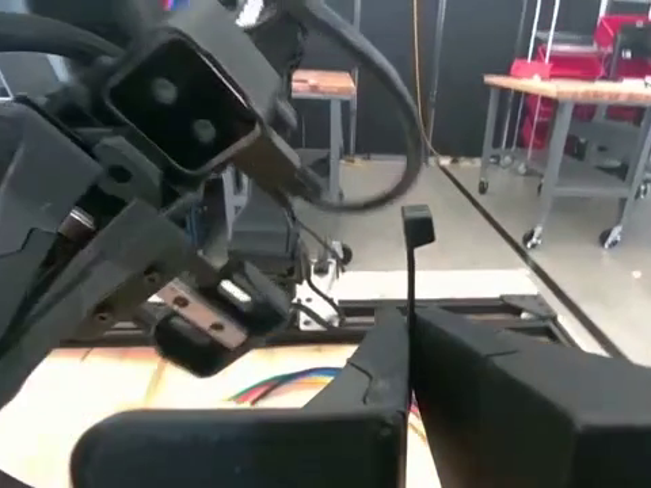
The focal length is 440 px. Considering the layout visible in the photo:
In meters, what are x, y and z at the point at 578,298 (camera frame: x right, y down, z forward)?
(1.342, 0.292, 2.201)

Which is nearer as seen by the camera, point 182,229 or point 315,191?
point 182,229

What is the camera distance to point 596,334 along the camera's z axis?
1923mm

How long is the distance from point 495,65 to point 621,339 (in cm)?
301.5

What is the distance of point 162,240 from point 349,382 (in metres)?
0.109

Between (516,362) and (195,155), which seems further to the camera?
(195,155)

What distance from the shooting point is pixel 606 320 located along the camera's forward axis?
2.025 m

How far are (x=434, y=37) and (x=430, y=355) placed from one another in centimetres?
441.6

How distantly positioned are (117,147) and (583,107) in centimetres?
400.7

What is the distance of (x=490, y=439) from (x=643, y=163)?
3.452 meters

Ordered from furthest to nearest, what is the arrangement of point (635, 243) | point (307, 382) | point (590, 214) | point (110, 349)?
point (590, 214)
point (635, 243)
point (110, 349)
point (307, 382)

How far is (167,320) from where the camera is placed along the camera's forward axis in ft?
0.668

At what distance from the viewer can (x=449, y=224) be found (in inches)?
119.66

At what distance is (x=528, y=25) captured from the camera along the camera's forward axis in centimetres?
386.7

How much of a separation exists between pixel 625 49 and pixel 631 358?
317.1 centimetres

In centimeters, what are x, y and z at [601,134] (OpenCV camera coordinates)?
(212.2, -84.0, 317.5)

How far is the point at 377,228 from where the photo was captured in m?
2.919

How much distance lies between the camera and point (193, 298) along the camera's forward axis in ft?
0.618

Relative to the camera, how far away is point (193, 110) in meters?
0.161

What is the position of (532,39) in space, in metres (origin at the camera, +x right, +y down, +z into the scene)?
(1.930, -1.905, 3.915)

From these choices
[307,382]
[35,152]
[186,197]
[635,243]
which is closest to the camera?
[35,152]

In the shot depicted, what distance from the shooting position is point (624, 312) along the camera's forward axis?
6.831 ft

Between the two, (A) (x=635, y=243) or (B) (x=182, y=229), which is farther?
(A) (x=635, y=243)
